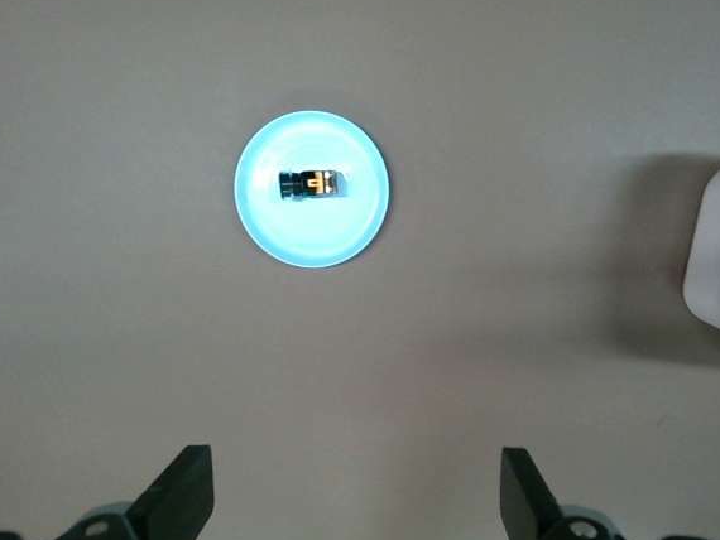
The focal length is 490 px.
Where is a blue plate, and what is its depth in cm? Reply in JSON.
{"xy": [312, 232], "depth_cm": 60.3}
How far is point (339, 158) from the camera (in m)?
0.586
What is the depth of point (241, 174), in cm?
58.4
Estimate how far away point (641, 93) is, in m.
0.568
